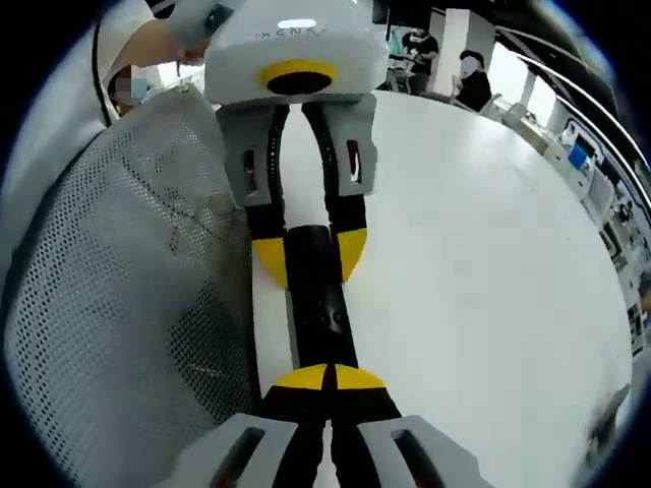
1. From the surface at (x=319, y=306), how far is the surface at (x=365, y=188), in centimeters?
The distance is about 8 cm.
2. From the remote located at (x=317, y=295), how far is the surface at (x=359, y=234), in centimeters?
The distance is about 5 cm.
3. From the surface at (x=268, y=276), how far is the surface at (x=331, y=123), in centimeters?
The distance is about 12 cm.
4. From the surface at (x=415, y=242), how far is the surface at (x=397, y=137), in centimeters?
The distance is about 24 cm.
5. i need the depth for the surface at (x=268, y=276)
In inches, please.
Around 7 in.
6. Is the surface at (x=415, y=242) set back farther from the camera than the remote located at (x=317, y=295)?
yes
